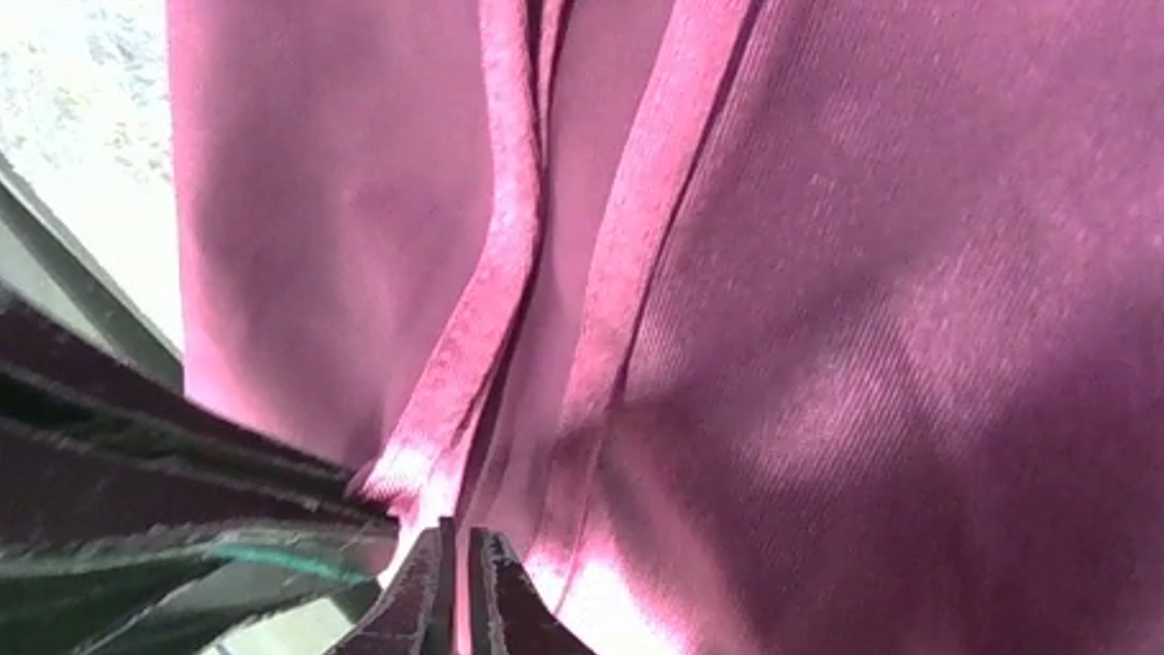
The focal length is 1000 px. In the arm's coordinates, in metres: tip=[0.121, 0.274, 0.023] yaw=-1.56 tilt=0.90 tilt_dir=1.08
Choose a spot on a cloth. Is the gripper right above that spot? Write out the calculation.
Cloth: pixel (755, 203)
Going straight down, the gripper lands at: (475, 545)
Gap right in the picture ≈ 0.038 m
Gap up in the picture ≈ 0.060 m
Picture right, in the arm's axes = (cos(yaw), sin(yaw)) = (cos(-1.56), sin(-1.56)) = (0.011, -1.000)
Picture up, in the arm's axes = (-sin(yaw), cos(yaw)) = (1.000, 0.011)
Move = gap right * picture right + gap up * picture up = 0.038 * (0.011, -1.000) + 0.060 * (1.000, 0.011) = (0.060, -0.037) m
Target = tip + move = (0.121, 0.274) + (0.060, -0.037) = (0.181, 0.237) m
Length of the move = sqrt(0.060^2 + (-0.037)^2) = 0.070 m
Lined up (within 0.02 m)? 0.070 >= 0.02, so no
